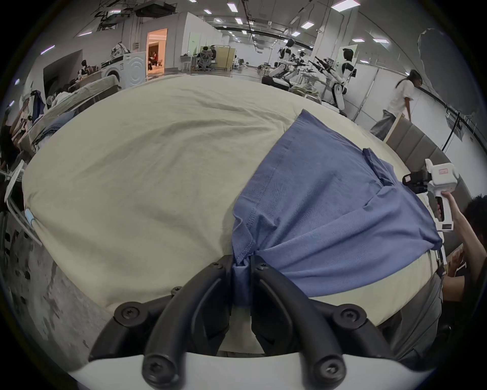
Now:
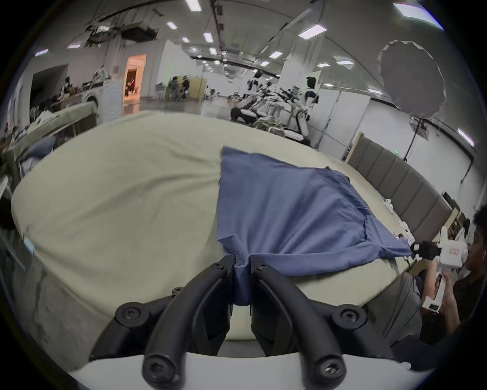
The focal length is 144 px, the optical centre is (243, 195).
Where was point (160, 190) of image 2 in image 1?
[181, 135]
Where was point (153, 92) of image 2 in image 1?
[178, 63]
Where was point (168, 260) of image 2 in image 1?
[176, 223]
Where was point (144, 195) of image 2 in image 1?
[159, 140]
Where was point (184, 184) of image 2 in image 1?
[212, 129]
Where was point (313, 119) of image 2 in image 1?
[349, 94]
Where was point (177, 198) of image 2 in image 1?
[201, 142]
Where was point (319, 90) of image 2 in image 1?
[356, 64]
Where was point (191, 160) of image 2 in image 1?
[221, 109]
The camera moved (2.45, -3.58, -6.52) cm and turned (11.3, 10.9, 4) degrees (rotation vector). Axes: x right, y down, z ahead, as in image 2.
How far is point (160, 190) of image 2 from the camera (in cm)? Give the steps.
In image 1: (181, 135)
Lens distortion: too large to triangulate
Estimated depth ≈ 24.6 cm
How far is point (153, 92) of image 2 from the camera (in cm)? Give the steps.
In image 1: (178, 63)
Lens distortion: too large to triangulate
Estimated depth ≈ 462.5 cm
